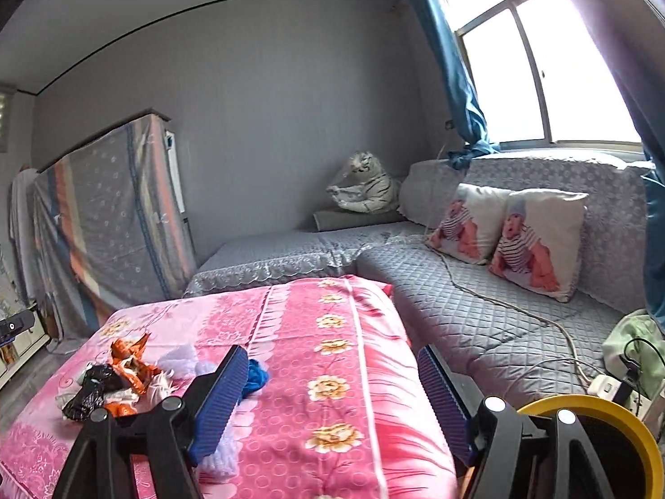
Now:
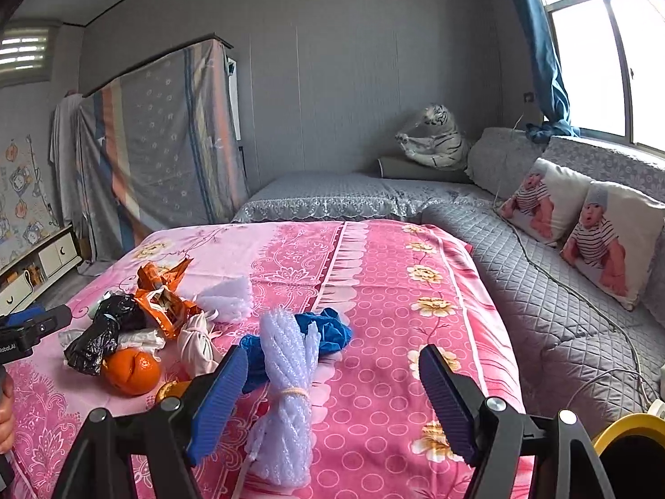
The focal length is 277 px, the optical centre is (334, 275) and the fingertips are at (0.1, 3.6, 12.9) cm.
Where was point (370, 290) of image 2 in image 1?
[284, 341]
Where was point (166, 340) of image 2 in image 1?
[139, 395]
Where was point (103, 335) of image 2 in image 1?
[93, 394]
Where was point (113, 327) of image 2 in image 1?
[99, 388]
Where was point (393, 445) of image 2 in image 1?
[292, 444]
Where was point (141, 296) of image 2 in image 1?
[116, 364]
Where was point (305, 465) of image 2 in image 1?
[235, 463]
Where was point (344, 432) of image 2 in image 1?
[261, 440]
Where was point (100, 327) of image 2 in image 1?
[89, 389]
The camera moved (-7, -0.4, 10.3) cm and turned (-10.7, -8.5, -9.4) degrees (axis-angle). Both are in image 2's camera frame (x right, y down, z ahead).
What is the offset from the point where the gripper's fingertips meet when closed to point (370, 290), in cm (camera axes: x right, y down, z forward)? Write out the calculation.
Same point in image 1: (284, 341)
Lens distortion: too large to triangulate
Depth by eye ≈ 35.0 cm
Right of the camera = (x - centre x) * depth / focal length = (370 - 334) * 35.0 / 277 = 4.5 cm
Down from the camera = (y - centre y) * depth / focal length = (290 - 275) * 35.0 / 277 = 1.9 cm
Offset = (right, down, depth) - fingertips = (4.5, 1.9, 35.0) - (0.1, 3.6, 12.9) = (4.4, -1.7, 22.1) cm
Between the fingers? no
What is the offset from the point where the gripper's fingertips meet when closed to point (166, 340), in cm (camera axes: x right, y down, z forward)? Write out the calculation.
Same point in image 1: (139, 395)
Lens distortion: too large to triangulate
Depth by eye ≈ 27.2 cm
Right of the camera ≈ -19.5 cm
Down from the camera ≈ 7.6 cm
Offset = (right, down, depth) - fingertips = (-19.5, 7.6, 27.2) - (0.1, 3.6, 12.9) = (-19.6, 4.0, 14.3) cm
Between the fingers? no
